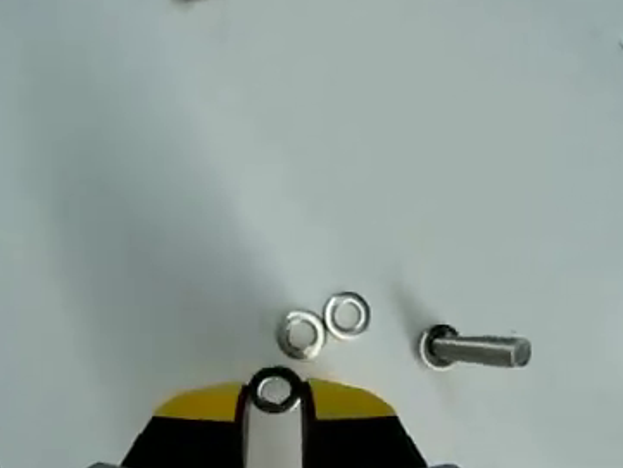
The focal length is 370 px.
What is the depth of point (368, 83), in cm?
16.8
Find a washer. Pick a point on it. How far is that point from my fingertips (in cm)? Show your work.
Where the fingertips would meet: pixel (292, 372), depth ≈ 12.8 cm
Washer: pixel (347, 299), depth ≈ 14.2 cm
Ahead = object depth − fingertip depth = 14.2 − 12.8 = 1.4 cm
Right of the fingertips ≈ 2.3 cm
Down from the fingertips ≈ -2.5 cm
Total distance = √(ahead² + right² + down²) = √(1.4² + 2.3² + (-2.5)²) = 3.7 cm
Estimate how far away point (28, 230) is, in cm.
14.9
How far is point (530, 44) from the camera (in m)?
0.184
